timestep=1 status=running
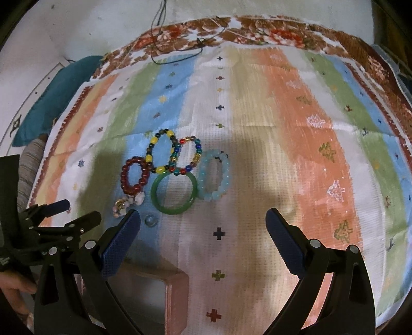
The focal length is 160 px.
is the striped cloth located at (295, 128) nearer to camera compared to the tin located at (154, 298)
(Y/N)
N
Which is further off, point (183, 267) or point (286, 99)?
I think point (286, 99).
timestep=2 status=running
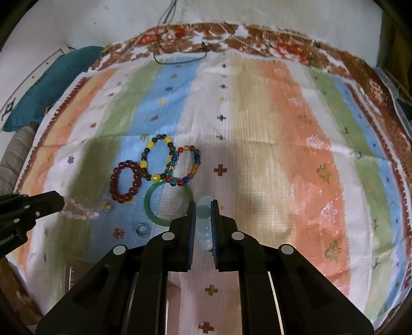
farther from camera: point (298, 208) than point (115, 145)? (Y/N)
N
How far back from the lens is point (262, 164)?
Estimated at 9.3 in.
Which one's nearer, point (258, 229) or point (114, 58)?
Point (258, 229) is closest.
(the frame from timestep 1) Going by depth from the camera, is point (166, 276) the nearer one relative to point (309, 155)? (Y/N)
Y
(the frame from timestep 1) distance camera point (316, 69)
About 12.9 in.
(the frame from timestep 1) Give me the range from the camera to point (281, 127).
That's 9.7 in.
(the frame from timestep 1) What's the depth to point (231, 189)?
Somewhere near 8.5 in.
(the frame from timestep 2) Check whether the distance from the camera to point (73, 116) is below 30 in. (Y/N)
Y
